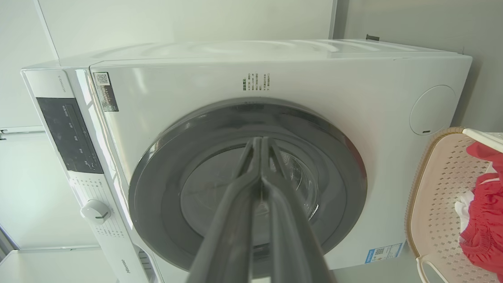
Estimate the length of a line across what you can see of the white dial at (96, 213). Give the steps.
Physical span ≈ 5.6 cm
Opposite edges: (86, 203), (104, 220)
Apparent span = √((104 - 86)² + (220 - 203)²) = 25 px
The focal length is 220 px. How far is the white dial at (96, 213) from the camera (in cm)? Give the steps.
Depth = focal length × physical span / apparent span = 220 × 5.6 / 25 = 49.3 cm
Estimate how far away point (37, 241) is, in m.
1.18
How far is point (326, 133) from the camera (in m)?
0.41
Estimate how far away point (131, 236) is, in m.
0.55
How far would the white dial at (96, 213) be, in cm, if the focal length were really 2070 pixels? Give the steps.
Depth = focal length × physical span / apparent span = 2070 × 5.6 / 25 = 463.7 cm
